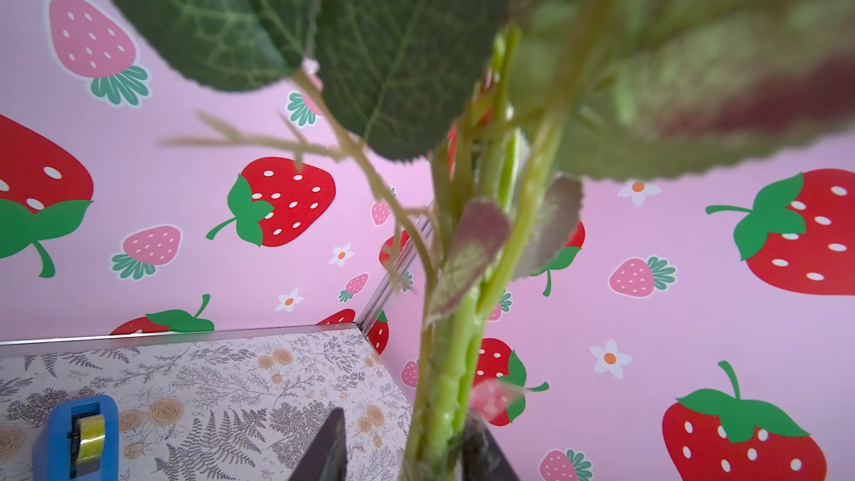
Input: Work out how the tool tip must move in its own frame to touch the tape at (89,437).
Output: 0.323 m left, 0.222 m down, 0.138 m forward
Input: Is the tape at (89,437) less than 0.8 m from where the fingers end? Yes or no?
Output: yes
